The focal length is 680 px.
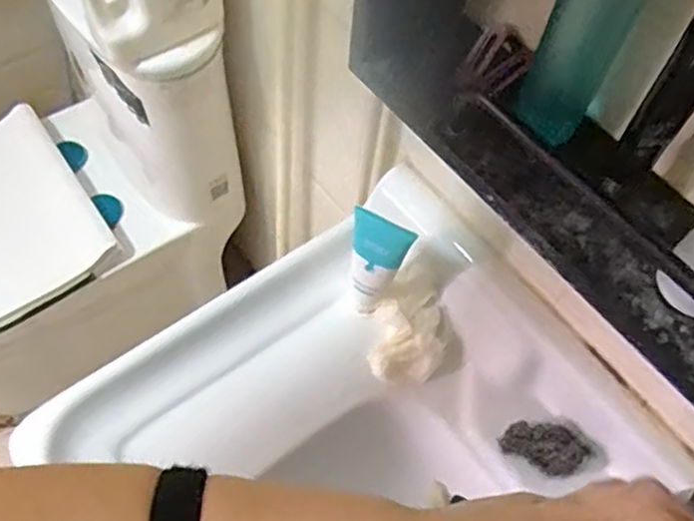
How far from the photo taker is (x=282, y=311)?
71.2 centimetres

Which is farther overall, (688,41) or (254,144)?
(254,144)

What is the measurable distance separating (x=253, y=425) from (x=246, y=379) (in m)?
0.047

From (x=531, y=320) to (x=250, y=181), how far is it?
0.648 metres

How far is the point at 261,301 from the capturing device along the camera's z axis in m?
0.703

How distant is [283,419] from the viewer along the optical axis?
682mm

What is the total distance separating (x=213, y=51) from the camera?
87.1 cm

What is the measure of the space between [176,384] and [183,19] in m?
0.433

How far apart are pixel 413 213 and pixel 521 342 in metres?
0.174

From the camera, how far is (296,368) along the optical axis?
70.2 cm

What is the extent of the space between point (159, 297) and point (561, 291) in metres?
0.866

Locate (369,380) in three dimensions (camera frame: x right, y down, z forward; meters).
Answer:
(0.023, 0.123, 0.694)

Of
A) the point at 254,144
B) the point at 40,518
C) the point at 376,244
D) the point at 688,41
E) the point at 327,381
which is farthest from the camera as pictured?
the point at 254,144

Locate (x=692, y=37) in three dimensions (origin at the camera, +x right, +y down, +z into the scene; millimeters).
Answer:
(165, -106, 327)

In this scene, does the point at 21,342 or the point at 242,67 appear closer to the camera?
the point at 242,67

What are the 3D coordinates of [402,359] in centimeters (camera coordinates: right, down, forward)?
(5.6, 10.1, 69.3)

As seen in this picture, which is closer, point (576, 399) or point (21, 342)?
point (576, 399)

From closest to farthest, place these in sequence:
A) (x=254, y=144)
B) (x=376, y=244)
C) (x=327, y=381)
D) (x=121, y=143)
(x=376, y=244) < (x=327, y=381) < (x=254, y=144) < (x=121, y=143)

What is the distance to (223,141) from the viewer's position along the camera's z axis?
1.067 m

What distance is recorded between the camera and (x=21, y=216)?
3.740ft

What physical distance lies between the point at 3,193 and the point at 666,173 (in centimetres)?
107.4

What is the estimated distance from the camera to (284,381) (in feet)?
2.287

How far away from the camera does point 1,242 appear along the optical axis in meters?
1.123
